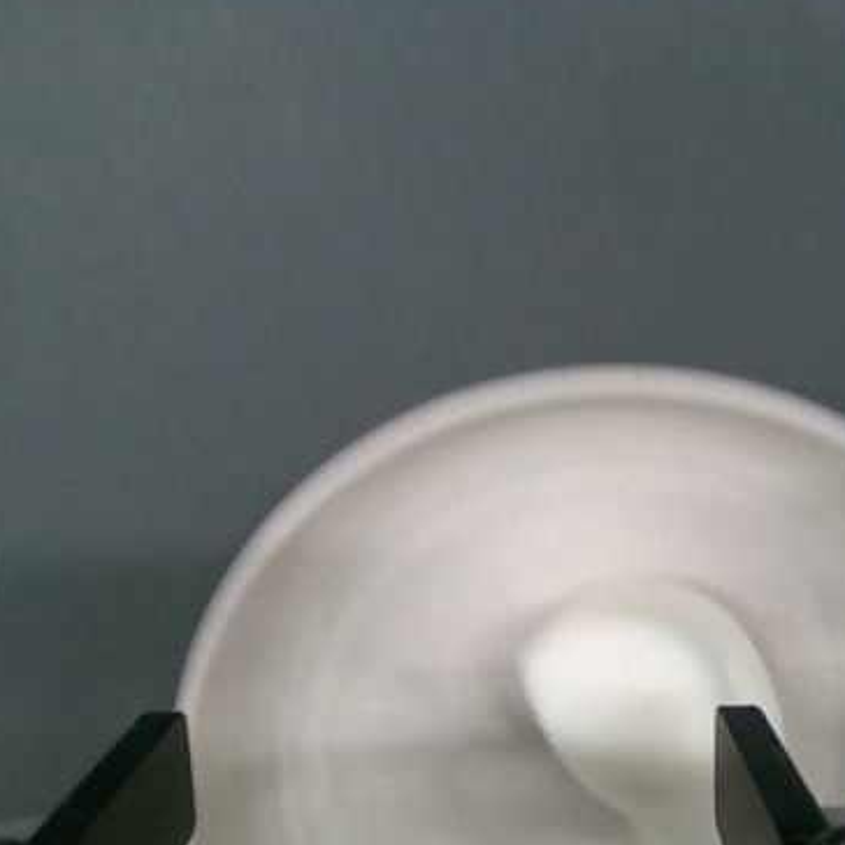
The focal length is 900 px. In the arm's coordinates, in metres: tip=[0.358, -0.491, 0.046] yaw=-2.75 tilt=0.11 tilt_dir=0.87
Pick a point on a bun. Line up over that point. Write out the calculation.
Bun: pixel (639, 704)
Spot straight below the gripper: (490, 657)
Offset right in the image ≈ 0.036 m
Offset up in the image ≈ -0.010 m
Image right, in the arm's axes = (cos(yaw), sin(yaw)) = (cos(-2.75), sin(-2.75)) = (-0.924, -0.382)
Image up, in the arm's axes = (-sin(yaw), cos(yaw)) = (0.382, -0.924)
Move = offset right · image right + offset up · image up = 0.036 · (-0.924, -0.382) + (-0.010) · (0.382, -0.924) = (-0.037, -0.005) m
New position = tip + move = (0.358, -0.491) + (-0.037, -0.005) = (0.321, -0.496) m
Distance to move = √((-0.037)² + (-0.005)²) = 0.037 m
Lined up before the move (within 0.02 m)? 0.037 ≥ 0.02, so no
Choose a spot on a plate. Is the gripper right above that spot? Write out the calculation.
Plate: pixel (367, 558)
Spot straight below the gripper: (490, 657)
Offset right in the image ≈ -0.028 m
Offset up in the image ≈ 0.026 m
Image right, in the arm's axes = (cos(yaw), sin(yaw)) = (cos(-2.75), sin(-2.75)) = (-0.924, -0.382)
Image up, in the arm's axes = (-sin(yaw), cos(yaw)) = (0.382, -0.924)
Move = offset right · image right + offset up · image up = -0.028 · (-0.924, -0.382) + 0.026 · (0.382, -0.924) = (0.036, -0.013) m
New position = tip + move = (0.358, -0.491) + (0.036, -0.013) = (0.394, -0.504) m
Distance to move = √(0.036² + (-0.013)²) = 0.038 m
Lined up (within 0.02 m)? 0.038 ≥ 0.02, so no
